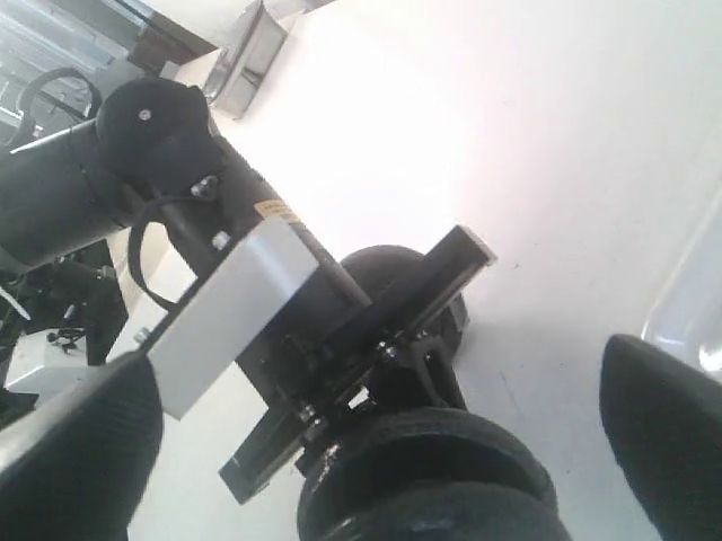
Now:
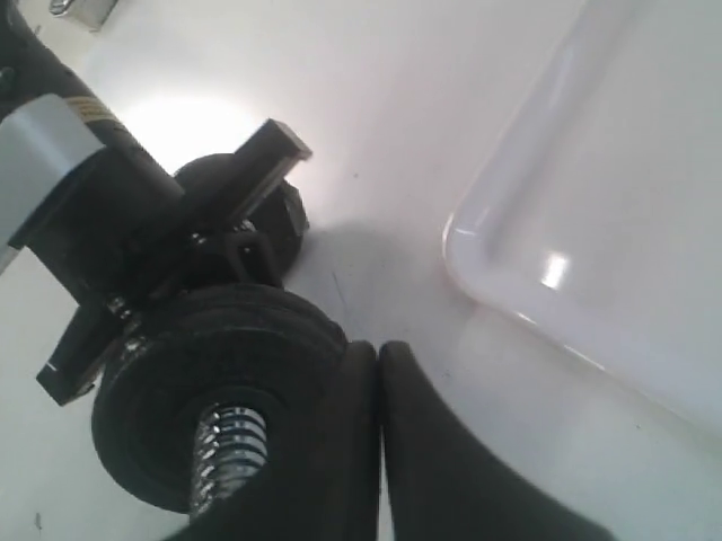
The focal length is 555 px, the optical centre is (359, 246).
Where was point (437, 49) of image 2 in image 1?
[601, 134]
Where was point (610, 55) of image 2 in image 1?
out of view
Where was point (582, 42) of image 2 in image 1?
out of view
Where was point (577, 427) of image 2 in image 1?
out of view
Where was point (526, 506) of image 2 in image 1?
on the gripper
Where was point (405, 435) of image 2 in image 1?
on the gripper
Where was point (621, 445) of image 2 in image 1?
out of view
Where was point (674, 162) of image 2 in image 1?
out of view
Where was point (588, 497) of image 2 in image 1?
out of view
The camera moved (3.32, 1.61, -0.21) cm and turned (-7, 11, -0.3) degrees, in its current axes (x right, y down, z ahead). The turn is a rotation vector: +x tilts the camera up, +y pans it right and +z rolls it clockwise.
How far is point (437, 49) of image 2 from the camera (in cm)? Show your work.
Same point in image 1: (601, 134)
Lens distortion: small
With the camera's turn undone = (601, 134) rotated by (7, -11, 0.3) degrees = (489, 72)
Shift in x = 489 − 437 = 52 px
Pixels from centre = 489 − 359 = 130 px
Depth = (focal length × move right − pixels from centre × move ahead) ÷ shift = (555 × 3.32 − 130 × (-0.21)) ÷ 52 = (1842.6 − (-27.3)) ÷ 52 = 1869.9 ÷ 52 = 36.0 cm
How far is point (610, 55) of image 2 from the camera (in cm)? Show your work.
Same point in image 1: out of view, so can't triangulate
Depth by eye ≈ 29.3 cm
